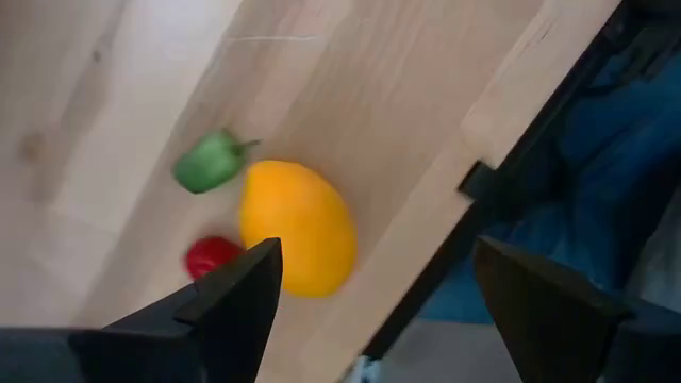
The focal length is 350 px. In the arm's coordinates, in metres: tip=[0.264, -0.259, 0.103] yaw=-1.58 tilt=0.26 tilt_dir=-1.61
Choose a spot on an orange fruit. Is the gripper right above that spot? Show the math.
Orange fruit: pixel (296, 226)
Spot straight below the gripper: (332, 191)
Gap right in the picture ≈ -0.020 m
Gap up in the picture ≈ -0.010 m
Picture right, in the arm's axes = (cos(yaw), sin(yaw)) = (cos(-1.58), sin(-1.58)) = (-0.009, -1.000)
Picture up, in the arm's axes = (-sin(yaw), cos(yaw)) = (1.000, -0.009)
Move = gap right × picture right + gap up × picture up = -0.020 × (-0.009, -1.000) + (-0.010) × (1.000, -0.009) = (-0.010, 0.020) m
Target = tip + move = (0.264, -0.259) + (-0.010, 0.020) = (0.254, -0.239) m
Distance to move = √((-0.010)² + 0.020²) = 0.022 m
Lined up (within 0.02 m)? 0.022 ≥ 0.02, so no
